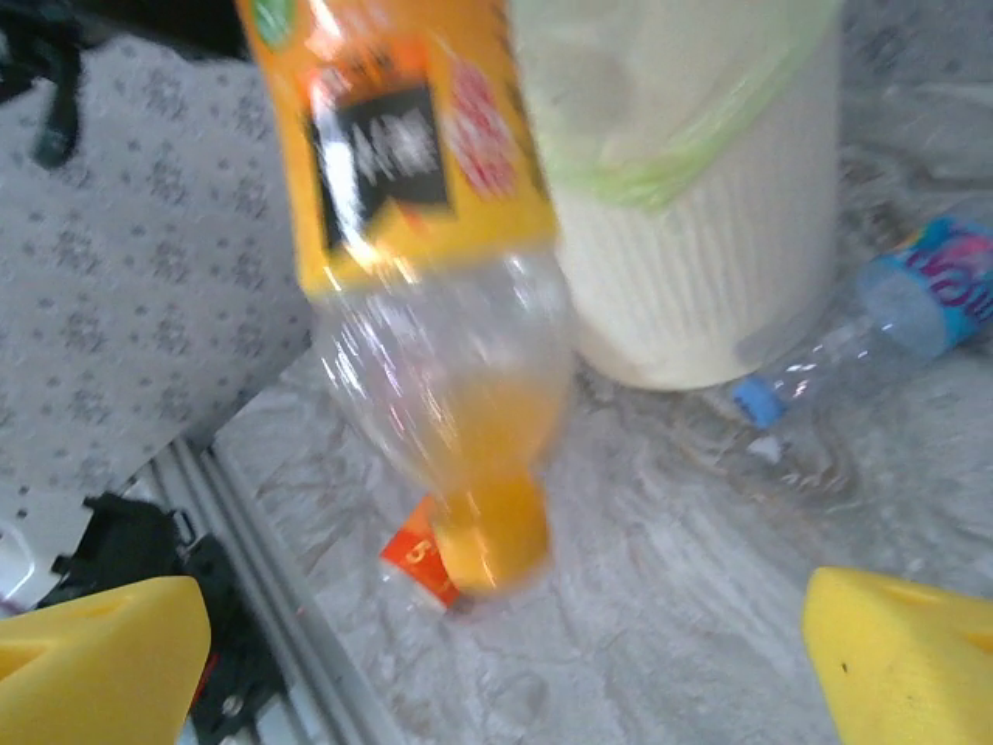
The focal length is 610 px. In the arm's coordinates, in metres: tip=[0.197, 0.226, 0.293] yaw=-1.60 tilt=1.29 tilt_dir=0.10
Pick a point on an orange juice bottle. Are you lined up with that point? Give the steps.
Orange juice bottle: at (425, 228)
Going straight down, the gripper lands: below the image
Offset right in the image ≈ -0.002 m
Offset up in the image ≈ 0.065 m
Image right, in the arm's axes = (cos(yaw), sin(yaw)) = (cos(-1.60), sin(-1.60)) = (-0.029, -1.000)
Image up, in the arm's axes = (-sin(yaw), cos(yaw)) = (1.000, -0.029)
Move = offset right × image right + offset up × image up = -0.002 × (-0.029, -1.000) + 0.065 × (1.000, -0.029) = (0.065, 0.000) m
Target = tip + move = (0.197, 0.226) + (0.065, 0.000) = (0.262, 0.226) m
Length of the move = √(0.065² + 0.000²) = 0.065 m
Lined up (within 0.02 m)? 0.065 ≥ 0.02, so no
